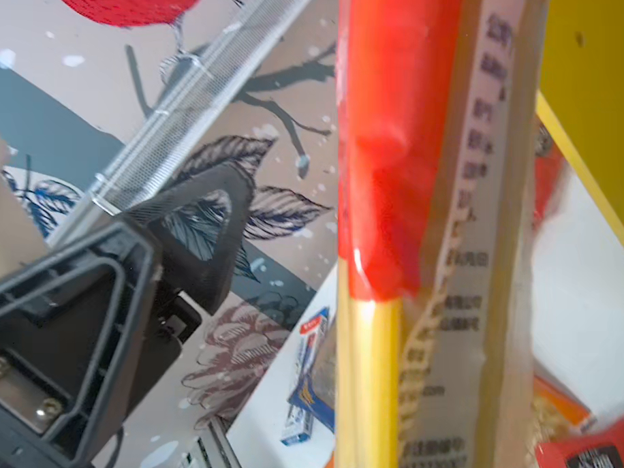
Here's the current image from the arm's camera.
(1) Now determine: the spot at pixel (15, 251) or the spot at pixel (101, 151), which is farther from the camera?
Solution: the spot at pixel (101, 151)
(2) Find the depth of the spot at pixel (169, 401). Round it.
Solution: 83 centimeters
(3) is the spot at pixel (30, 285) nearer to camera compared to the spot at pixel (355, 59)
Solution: nope
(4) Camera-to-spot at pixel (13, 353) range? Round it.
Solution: 17 centimeters
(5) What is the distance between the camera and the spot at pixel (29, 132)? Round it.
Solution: 70 centimeters
